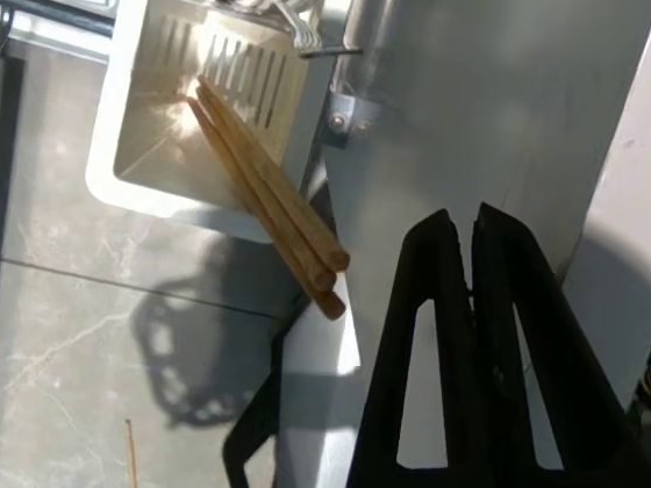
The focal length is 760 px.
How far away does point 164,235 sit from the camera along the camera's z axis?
2.978ft

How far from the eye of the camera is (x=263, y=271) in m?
0.939

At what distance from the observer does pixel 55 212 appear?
89.5 cm

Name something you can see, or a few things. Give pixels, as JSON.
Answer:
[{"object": "wooden chopsticks", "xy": [270, 189]}]

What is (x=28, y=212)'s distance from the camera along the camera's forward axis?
89.3 cm

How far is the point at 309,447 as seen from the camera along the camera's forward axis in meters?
0.723
